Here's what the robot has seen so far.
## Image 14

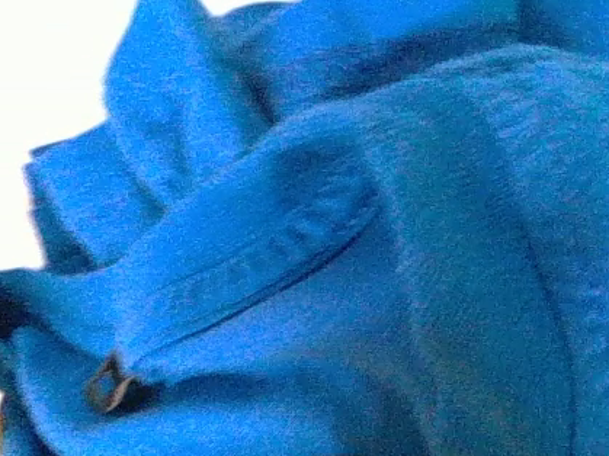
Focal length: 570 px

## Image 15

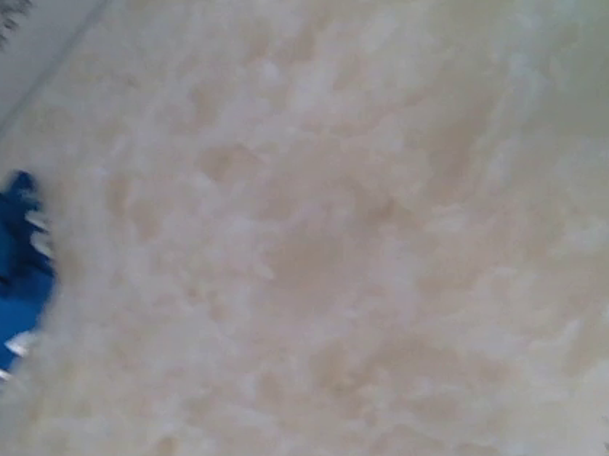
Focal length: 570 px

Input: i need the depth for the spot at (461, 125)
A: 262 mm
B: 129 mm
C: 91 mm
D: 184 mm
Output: A
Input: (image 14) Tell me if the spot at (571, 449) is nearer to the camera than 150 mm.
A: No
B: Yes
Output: B
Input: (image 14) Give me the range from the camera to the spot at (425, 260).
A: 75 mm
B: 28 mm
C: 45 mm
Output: A
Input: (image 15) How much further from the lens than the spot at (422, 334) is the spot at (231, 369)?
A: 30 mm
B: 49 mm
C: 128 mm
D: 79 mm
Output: D
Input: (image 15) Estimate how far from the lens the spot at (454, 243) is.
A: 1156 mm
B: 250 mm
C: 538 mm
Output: B
